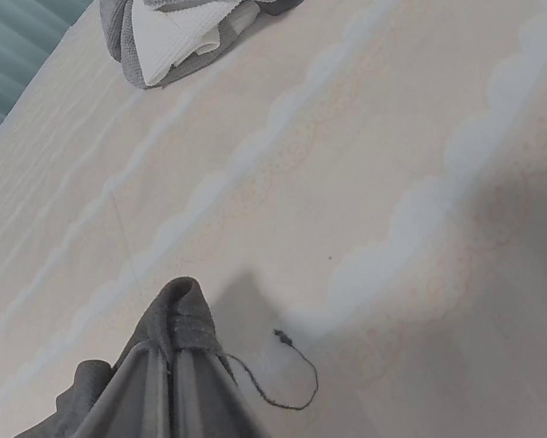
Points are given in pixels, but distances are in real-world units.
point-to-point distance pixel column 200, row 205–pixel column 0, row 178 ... 56.5 centimetres
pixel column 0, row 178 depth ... 42.8 centimetres
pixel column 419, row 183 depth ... 10.5 centimetres
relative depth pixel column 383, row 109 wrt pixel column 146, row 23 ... -5.6 centimetres
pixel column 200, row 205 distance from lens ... 14.7 centimetres
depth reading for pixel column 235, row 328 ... 11.6 centimetres
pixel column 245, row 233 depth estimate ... 13.0 centimetres
